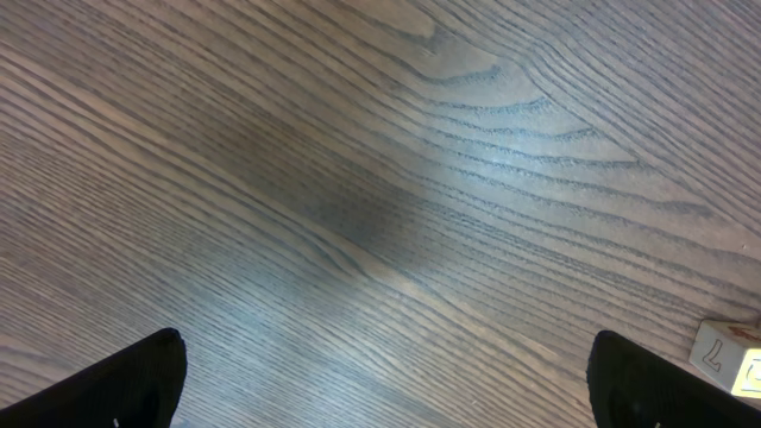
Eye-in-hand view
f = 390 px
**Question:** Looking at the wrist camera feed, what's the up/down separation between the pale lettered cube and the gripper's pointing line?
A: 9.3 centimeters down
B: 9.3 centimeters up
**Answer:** A

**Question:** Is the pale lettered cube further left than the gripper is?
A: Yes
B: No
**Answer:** B

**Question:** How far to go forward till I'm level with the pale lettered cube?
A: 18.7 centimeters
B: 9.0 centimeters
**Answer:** B

